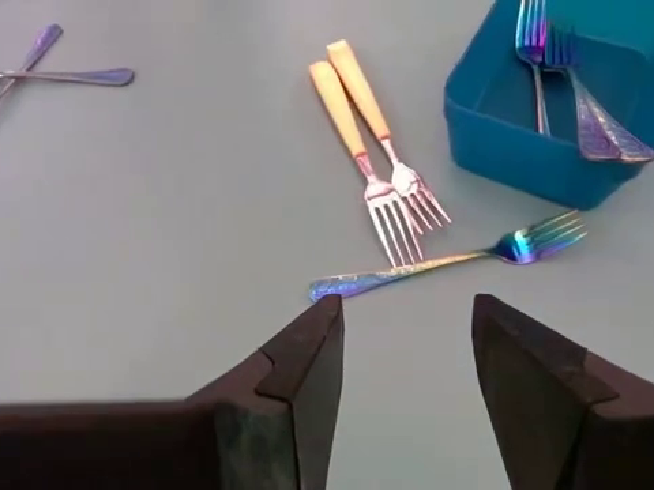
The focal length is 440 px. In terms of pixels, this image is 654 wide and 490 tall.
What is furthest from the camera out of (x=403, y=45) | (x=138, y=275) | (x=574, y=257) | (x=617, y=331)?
(x=403, y=45)

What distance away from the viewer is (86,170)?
1.235ft

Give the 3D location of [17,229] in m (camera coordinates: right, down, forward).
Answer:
(-0.238, -0.012, 0.360)

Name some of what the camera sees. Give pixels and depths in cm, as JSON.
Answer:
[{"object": "iridescent fork", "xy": [451, 263], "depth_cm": 28.4}]

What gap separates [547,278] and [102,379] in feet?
0.947

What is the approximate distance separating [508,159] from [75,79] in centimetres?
39.4

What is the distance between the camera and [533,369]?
0.241 ft

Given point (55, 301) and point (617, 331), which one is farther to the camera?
point (55, 301)

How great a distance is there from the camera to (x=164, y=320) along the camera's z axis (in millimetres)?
303

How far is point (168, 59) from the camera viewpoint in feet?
1.391

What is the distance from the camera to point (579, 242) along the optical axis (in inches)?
10.78

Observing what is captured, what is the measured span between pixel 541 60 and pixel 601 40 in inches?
2.49

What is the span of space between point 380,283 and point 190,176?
0.577 ft

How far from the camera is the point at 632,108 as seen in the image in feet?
1.019

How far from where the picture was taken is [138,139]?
383 mm

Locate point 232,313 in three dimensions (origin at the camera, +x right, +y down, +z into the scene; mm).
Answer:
(-61, 45, 296)

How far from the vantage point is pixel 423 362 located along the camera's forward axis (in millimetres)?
259

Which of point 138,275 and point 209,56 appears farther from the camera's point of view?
point 209,56
